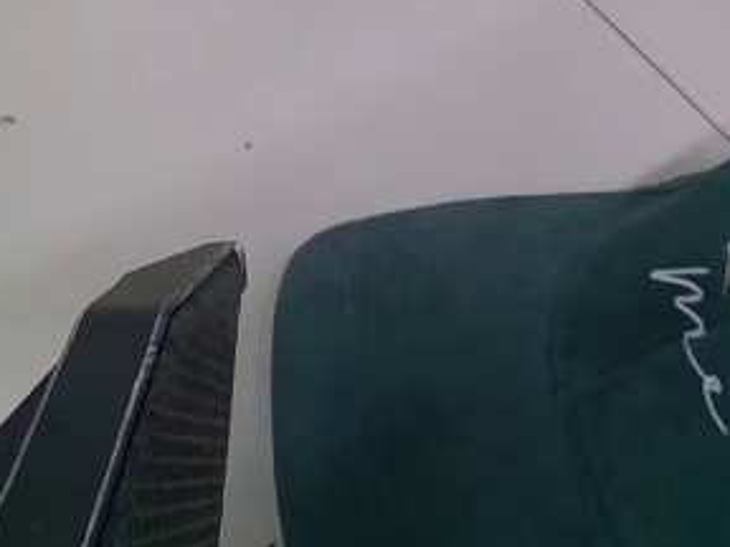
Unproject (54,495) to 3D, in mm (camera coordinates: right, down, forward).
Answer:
(-20, 14, 64)

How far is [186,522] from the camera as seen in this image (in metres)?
0.078

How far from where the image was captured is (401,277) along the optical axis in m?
0.304

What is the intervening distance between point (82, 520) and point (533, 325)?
0.226m

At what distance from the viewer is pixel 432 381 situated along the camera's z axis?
280 mm

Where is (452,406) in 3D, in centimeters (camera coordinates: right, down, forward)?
(2.3, 3.5, 27.5)

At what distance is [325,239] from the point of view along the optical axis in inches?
12.44

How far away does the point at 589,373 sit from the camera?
0.267 m

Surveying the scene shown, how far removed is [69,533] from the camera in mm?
62

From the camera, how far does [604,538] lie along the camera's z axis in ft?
0.838

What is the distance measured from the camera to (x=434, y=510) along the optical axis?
0.871ft

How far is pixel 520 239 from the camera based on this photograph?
30.7 cm

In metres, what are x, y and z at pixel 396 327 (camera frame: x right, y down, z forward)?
(0.009, 0.015, 0.292)

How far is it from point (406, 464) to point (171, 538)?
20.1cm
